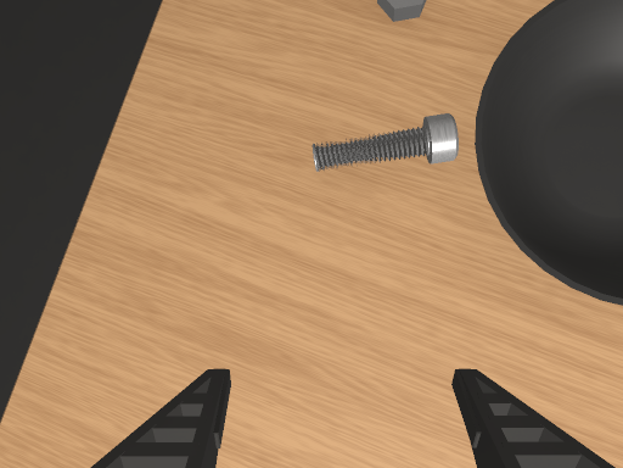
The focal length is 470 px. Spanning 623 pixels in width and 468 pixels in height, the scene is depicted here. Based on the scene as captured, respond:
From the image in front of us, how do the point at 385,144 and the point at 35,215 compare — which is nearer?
the point at 385,144

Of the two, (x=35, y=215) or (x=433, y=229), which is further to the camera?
(x=35, y=215)

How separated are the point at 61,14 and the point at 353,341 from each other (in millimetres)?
1426

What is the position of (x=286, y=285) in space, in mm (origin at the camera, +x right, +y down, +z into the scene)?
(-14, 29, 265)

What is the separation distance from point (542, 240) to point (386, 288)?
0.266 ft

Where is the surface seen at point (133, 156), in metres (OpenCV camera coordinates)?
(-0.106, -0.046, 0.282)

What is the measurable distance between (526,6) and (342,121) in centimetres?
11.9

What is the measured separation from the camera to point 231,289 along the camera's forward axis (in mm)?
268

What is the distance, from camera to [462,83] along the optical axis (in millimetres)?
263

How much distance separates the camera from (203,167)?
0.276 m

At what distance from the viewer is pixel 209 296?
26.9cm

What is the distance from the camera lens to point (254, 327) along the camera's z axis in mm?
265

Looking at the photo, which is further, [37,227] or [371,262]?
[37,227]

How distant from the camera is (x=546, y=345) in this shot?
247 mm

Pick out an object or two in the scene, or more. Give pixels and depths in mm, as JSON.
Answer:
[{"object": "bolt", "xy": [399, 144], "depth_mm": 247}]

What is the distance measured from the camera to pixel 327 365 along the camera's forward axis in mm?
259

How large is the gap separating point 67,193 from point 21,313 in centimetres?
33.7

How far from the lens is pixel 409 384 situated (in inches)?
9.97
